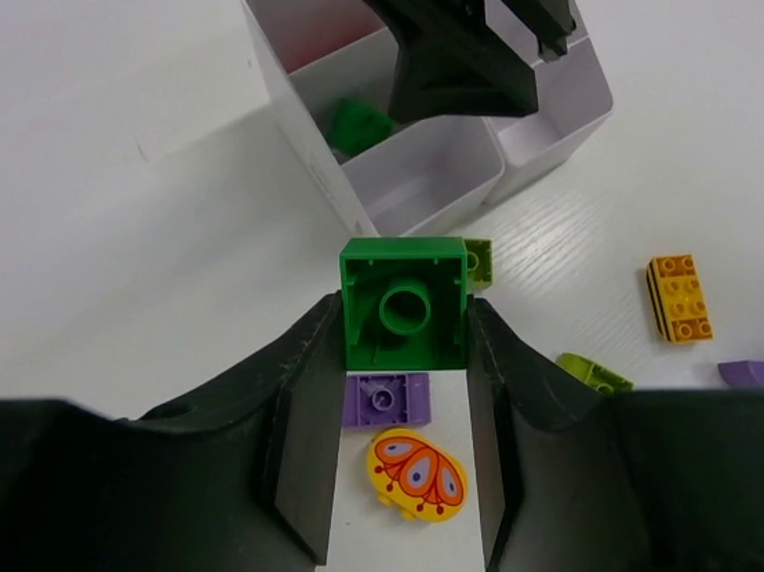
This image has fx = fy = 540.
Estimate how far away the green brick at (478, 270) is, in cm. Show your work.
Physical size: about 3.5 cm
Opposite edges: (477, 238), (480, 289)
Size in pixels = sqrt((480 - 477)^2 + (289 - 238)^2) = 51 px
Distance from the camera = focal length * physical size / size in pixels = 540 * 3.5 / 51 = 37.1 cm
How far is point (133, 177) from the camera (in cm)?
37.1
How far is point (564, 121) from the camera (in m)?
0.41
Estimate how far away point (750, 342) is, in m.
0.40
